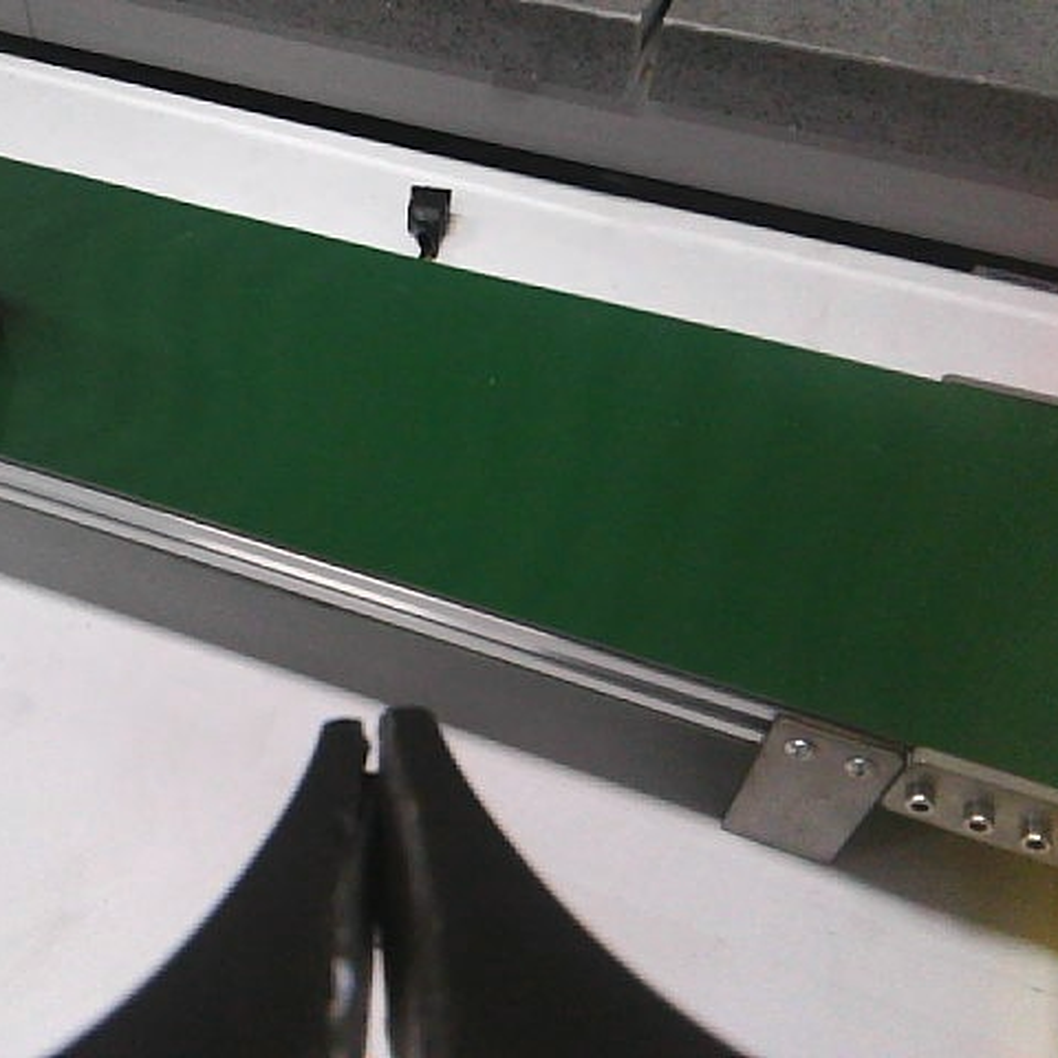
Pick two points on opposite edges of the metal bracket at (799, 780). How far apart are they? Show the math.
True size ≈ 3.3 cm
Edges: (757, 759), (864, 814)
Size in the image = √((864 - 757)² + (814 - 759)²) = 120 px
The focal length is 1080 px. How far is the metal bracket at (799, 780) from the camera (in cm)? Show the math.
Depth = focal length × true size / size in the image = 1080 × 3.3 / 120 = 29.7 cm
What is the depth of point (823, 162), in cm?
51.2
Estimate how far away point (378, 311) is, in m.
0.397
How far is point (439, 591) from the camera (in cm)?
31.6
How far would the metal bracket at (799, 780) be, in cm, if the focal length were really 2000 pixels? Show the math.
Depth = focal length × true size / size in the image = 2000 × 3.3 / 120 = 55.0 cm
